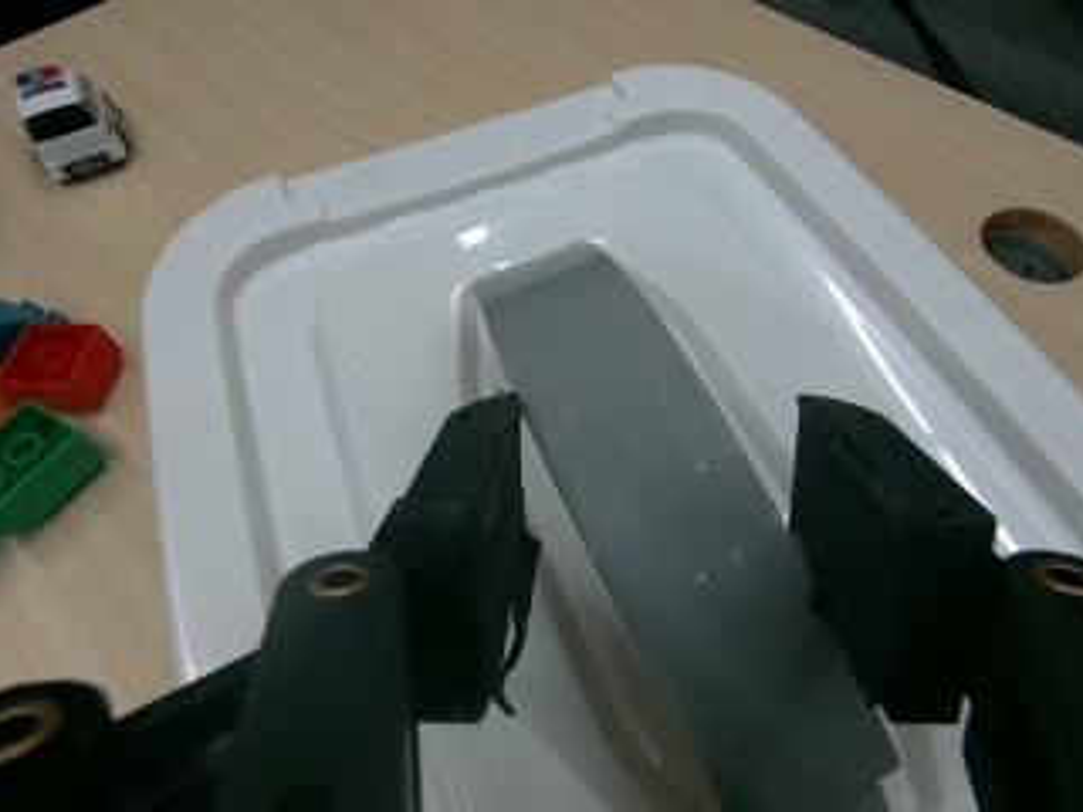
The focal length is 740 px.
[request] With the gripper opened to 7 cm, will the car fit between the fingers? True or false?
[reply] true
